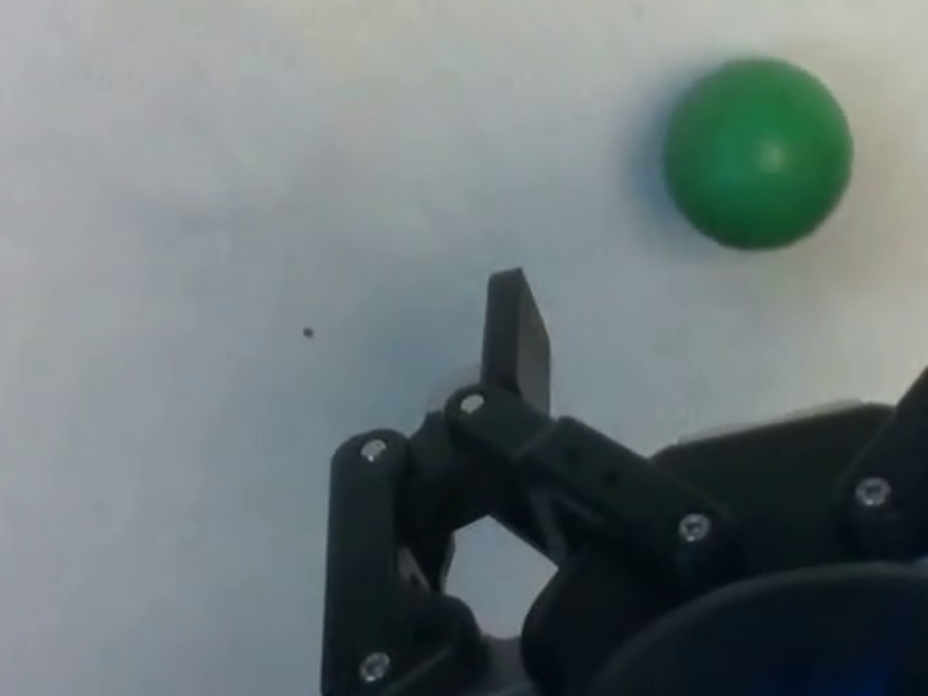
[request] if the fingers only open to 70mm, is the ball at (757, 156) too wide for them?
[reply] No.
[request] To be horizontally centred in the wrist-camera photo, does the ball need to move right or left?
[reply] Left.
